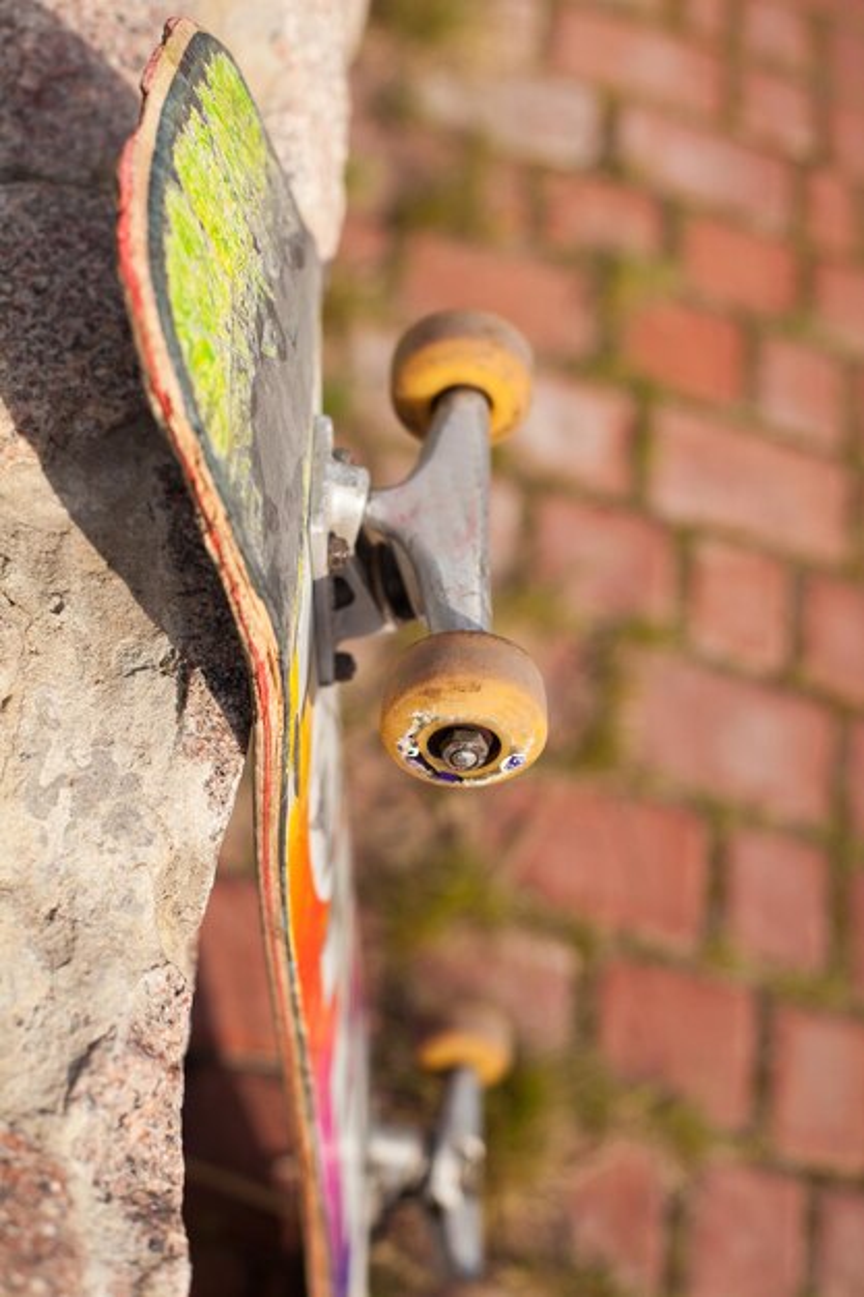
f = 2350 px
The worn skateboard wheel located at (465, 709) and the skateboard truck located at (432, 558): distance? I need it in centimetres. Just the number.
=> 7.9
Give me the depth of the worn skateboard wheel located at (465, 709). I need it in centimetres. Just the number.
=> 78.9
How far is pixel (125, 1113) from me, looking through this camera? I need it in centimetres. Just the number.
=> 77.0
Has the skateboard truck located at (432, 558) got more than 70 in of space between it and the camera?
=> no
